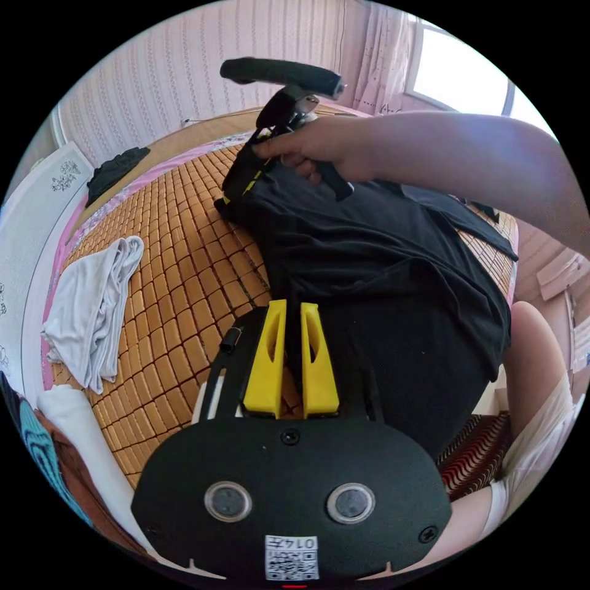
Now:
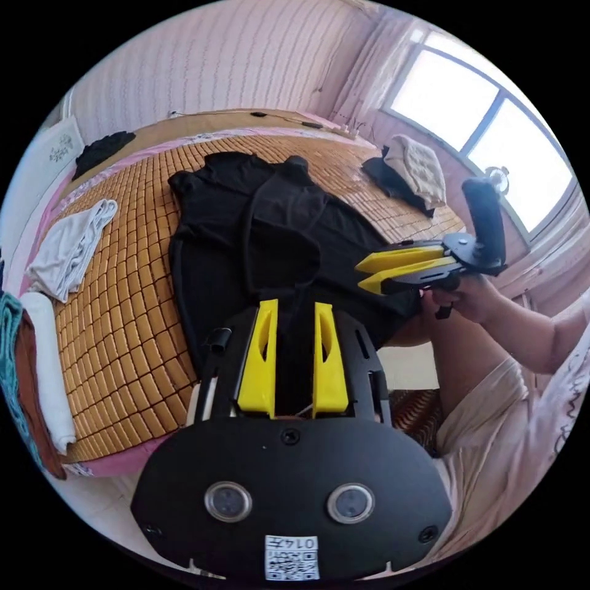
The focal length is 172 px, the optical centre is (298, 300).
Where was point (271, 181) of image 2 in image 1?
[358, 196]
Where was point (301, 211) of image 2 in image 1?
[417, 246]
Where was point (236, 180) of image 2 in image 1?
[314, 196]
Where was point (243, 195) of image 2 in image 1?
[336, 221]
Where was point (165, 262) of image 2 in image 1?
hidden
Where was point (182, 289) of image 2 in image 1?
hidden
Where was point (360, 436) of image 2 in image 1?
on the gripper
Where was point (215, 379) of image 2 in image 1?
on the gripper
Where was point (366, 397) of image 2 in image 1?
on the gripper
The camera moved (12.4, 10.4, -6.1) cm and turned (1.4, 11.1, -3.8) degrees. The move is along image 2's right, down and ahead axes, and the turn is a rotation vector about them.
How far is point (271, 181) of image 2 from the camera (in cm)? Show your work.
Same point in image 1: (358, 196)
Lens distortion: too large to triangulate
Depth: about 33.6 cm
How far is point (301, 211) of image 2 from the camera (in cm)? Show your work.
Same point in image 1: (417, 246)
Lens distortion: too large to triangulate
Depth: about 29.4 cm
